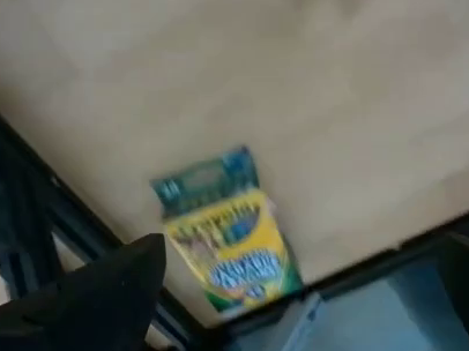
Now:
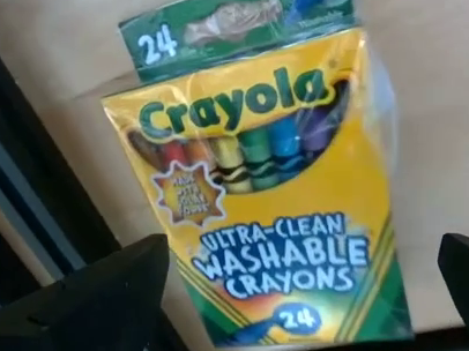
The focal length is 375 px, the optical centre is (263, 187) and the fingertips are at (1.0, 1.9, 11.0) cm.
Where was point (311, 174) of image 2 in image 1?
[251, 237]
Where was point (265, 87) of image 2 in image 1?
[228, 212]
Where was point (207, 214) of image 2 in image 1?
[210, 259]
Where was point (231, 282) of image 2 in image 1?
[224, 283]
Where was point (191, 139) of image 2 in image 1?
[200, 233]
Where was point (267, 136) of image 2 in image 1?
[232, 228]
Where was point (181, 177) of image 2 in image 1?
[198, 247]
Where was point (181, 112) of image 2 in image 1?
[195, 226]
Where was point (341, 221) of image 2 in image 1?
[265, 250]
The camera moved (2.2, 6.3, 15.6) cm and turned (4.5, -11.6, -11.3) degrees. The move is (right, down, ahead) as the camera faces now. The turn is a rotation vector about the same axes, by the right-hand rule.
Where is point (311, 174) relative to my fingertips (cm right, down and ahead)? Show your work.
Same point in image 1: (251, 237)
Lens distortion: small
Corrected for the turn = (251, 237) rotated by (-4.5, 11.6, 11.3) degrees = (315, 272)
Parallax in y = 272 - 174 = 98 px
Pixels from centre = 272 - 187 = 85 px
Depth = (focal length · move down - pixels from centre · move ahead) / parallax = (375 · 6.3 - 85 · 15.6) / 98 = (2362.5 - 1326) / 98 = 1036.5 / 98 = 10.6 cm
Right of the camera = (x - centre x) · depth / focal length = (311 - 263) · 10.6 / 375 = 1.4 cm
Down from the camera = (y - centre y) · depth / focal length = (174 - 187) · 10.6 / 375 = -0.4 cm
Offset = (right, down, depth) - fingertips = (1.4, -0.4, 10.6) - (1.0, 1.9, 11.0) = (0.4, -2.3, -0.4) cm
Would the fingertips close on that exact spot? no
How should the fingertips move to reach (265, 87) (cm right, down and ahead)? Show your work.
Same point in image 1: (228, 212)
Lens distortion: small
Corrected for the turn = (228, 212) rotated by (-4.5, 11.6, 11.3) degrees = (297, 242)
Parallax in y = 242 - 87 = 155 px
Pixels from centre = 242 - 187 = 55 px
Depth = (focal length · move down - pixels from centre · move ahead) / parallax = (375 · 6.3 - 55 · 15.6) / 155 = (2362.5 - 858) / 155 = 1504.5 / 155 = 9.7 cm
Right of the camera = (x - centre x) · depth / focal length = (265 - 263) · 9.7 / 375 = 0.1 cm
Down from the camera = (y - centre y) · depth / focal length = (87 - 187) · 9.7 / 375 = -2.6 cm
Offset = (right, down, depth) - fingertips = (0.1, -2.6, 9.7) - (1.0, 1.9, 11.0) = (-0.9, -4.5, -1.3) cm
Would the fingertips close on that exact spot? no
